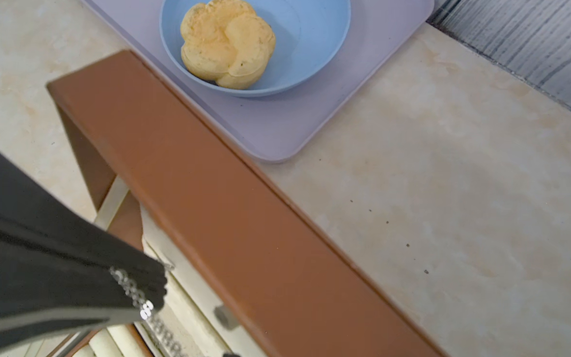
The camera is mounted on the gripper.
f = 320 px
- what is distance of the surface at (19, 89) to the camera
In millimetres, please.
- about 314 mm
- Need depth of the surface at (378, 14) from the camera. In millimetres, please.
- about 381 mm
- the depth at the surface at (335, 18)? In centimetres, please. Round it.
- about 36 cm
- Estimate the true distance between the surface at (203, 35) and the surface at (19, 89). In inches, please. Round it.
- about 9 in
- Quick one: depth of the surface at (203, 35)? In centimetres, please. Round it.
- about 31 cm
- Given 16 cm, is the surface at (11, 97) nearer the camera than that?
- no
